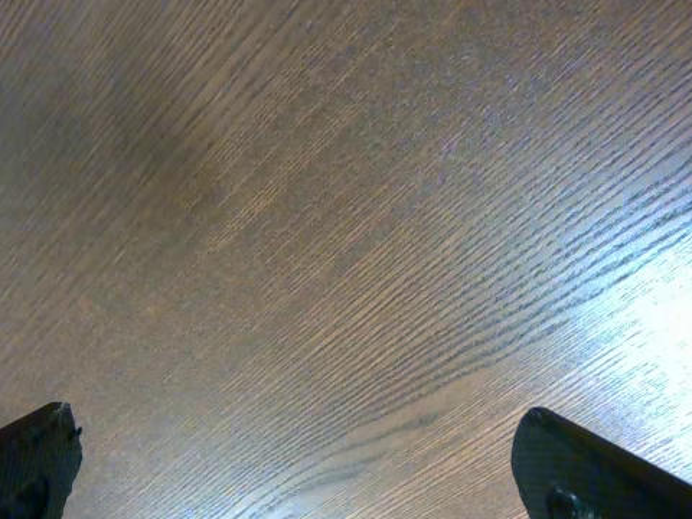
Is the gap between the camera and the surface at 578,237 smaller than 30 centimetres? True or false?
True
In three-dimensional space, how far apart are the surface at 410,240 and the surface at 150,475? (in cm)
Approximately 20 centimetres
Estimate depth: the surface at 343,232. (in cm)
Approximately 22 centimetres
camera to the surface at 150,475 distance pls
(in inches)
Approximately 10 inches
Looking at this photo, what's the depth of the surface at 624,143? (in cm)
Approximately 20 centimetres
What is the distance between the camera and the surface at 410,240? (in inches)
Approximately 9 inches
